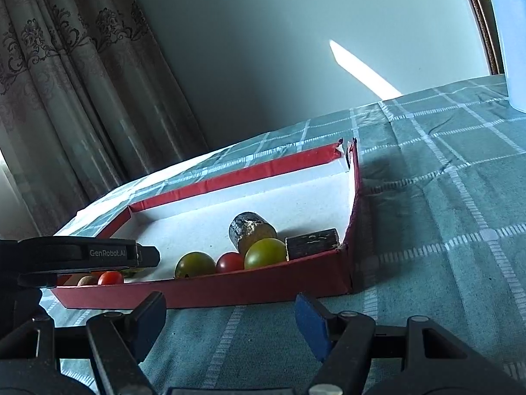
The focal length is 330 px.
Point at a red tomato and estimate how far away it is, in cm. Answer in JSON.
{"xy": [230, 261], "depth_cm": 24.2}
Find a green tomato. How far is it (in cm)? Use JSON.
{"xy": [192, 265], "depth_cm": 24.5}
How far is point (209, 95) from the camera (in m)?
1.337
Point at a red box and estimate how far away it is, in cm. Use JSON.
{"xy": [303, 192], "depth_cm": 34.1}
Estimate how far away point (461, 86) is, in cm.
46.3
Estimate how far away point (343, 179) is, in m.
0.326
